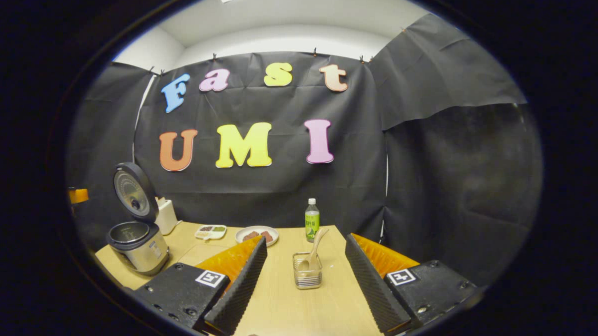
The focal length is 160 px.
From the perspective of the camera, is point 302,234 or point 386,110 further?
point 386,110

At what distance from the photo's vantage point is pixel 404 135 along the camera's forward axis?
2.781 ft

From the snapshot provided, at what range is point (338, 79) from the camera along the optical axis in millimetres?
1086

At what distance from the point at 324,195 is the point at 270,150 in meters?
0.485

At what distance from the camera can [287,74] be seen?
1063 millimetres

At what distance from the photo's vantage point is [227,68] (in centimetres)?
97.9

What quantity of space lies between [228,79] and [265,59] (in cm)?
35.3

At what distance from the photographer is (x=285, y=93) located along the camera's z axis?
106.0cm

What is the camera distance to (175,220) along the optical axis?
27.84 inches

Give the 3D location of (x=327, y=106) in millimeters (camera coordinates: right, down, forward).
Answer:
(200, -504, 1067)

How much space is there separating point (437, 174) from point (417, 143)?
0.249 m

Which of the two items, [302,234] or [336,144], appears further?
[336,144]

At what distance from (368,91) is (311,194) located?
1.025m

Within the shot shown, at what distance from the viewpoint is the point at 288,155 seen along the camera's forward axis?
102.2 centimetres

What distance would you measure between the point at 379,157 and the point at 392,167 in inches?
5.02

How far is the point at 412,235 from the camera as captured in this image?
711 millimetres

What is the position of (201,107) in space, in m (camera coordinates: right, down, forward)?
(-0.721, -0.518, 0.948)

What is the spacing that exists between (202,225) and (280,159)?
66.8 cm

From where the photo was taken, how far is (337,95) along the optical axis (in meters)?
1.080

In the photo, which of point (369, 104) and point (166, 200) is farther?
point (369, 104)

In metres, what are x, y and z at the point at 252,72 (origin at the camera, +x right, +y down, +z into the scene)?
(-0.367, -0.852, 1.008)
